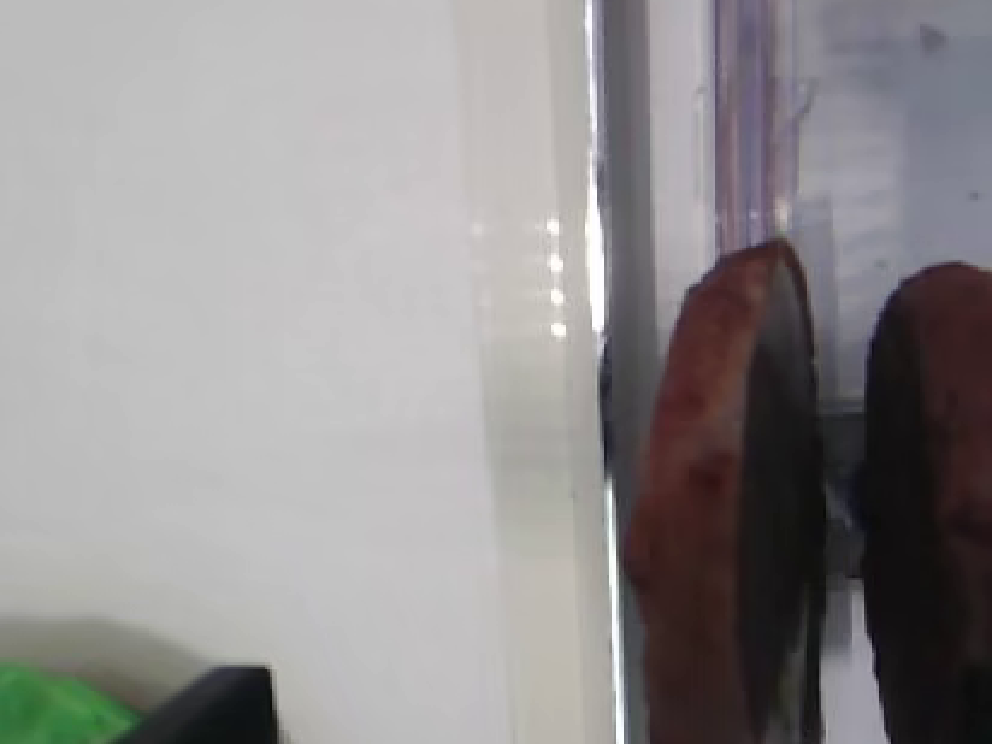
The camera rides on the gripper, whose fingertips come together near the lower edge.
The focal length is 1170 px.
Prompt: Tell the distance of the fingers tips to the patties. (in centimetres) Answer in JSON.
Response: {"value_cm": 3}

